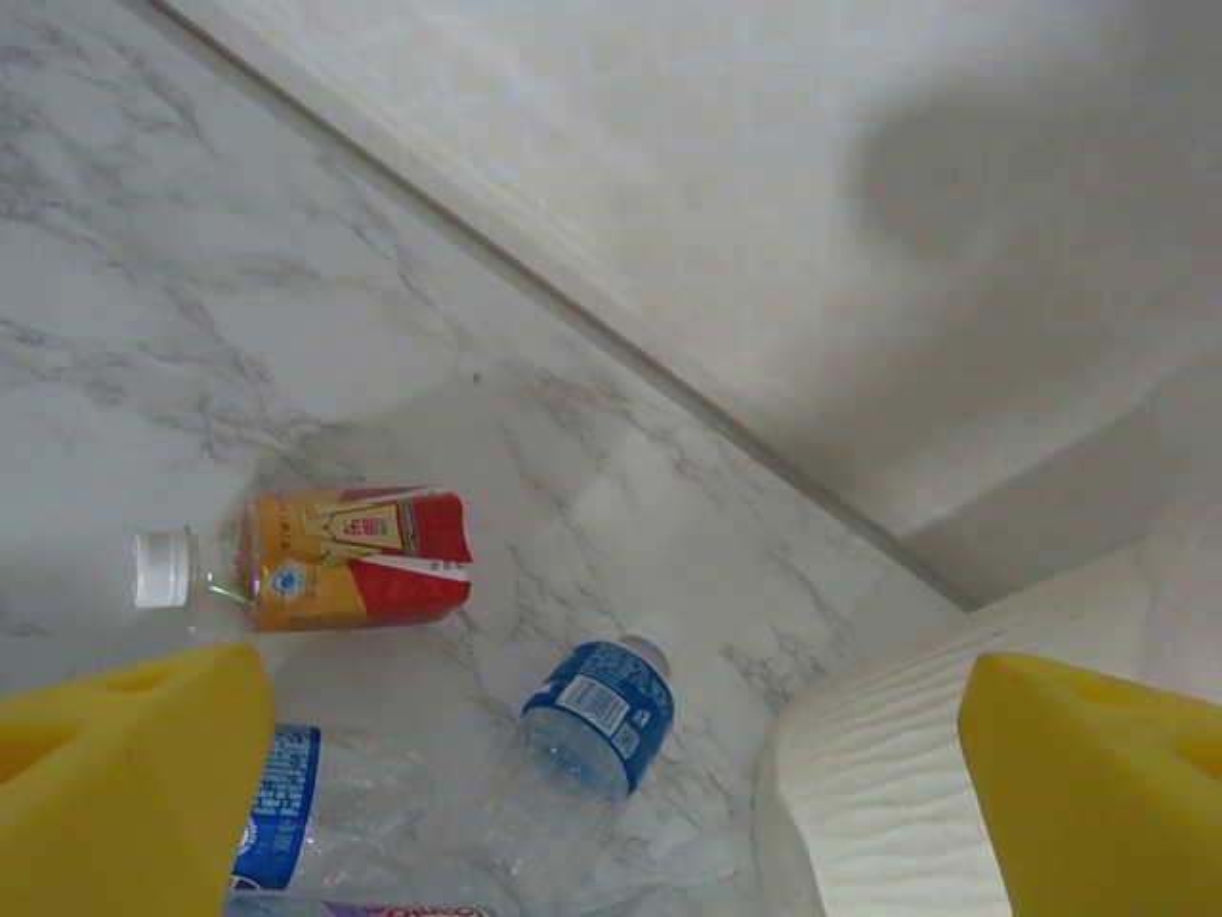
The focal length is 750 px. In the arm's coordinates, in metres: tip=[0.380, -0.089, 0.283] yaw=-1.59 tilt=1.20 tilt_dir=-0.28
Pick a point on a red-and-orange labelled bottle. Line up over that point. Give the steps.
Red-and-orange labelled bottle: pixel (371, 554)
Spot straight below the gripper: (214, 863)
Error right in the picture ≈ 0.019 m
Error up in the picture ≈ 0.112 m
Picture right, in the arm's axes = (cos(yaw), sin(yaw)) = (cos(-1.59), sin(-1.59)) = (-0.019, -1.000)
Picture up, in the arm's axes = (-sin(yaw), cos(yaw)) = (1.000, -0.019)
Move = error right × picture right + error up × picture up = 0.019 × (-0.019, -1.000) + 0.112 × (1.000, -0.019) = (0.112, -0.021) m
Goal = tip + move = (0.380, -0.089) + (0.112, -0.021) = (0.492, -0.110) m
Length of the move = √(0.112² + (-0.021)²) = 0.114 m
Lined up to begin with (within 0.02 m)? 0.114 ≥ 0.02, so no
